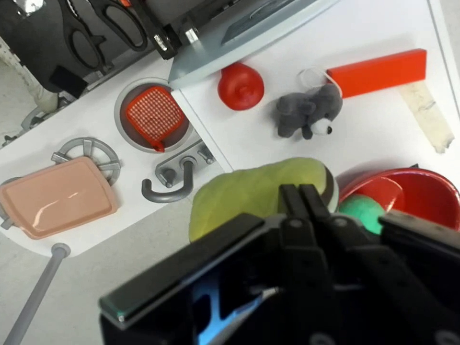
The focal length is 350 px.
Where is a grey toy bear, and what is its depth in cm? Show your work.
Location: (308, 111)
Edge pixels: (278, 122), (341, 105)
Size in pixels = √((341 − 278)² + (122 − 105)²) = 65 px
Actual size ≈ 6.0 cm
Distance from the camera = focal length × actual size ÷ size in pixels = 350 × 6.0 ÷ 65 = 32.3 cm
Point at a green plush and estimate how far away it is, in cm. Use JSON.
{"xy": [240, 192], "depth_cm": 17.8}
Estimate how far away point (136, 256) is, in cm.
141.6
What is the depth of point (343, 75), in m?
0.335
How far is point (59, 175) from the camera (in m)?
0.728
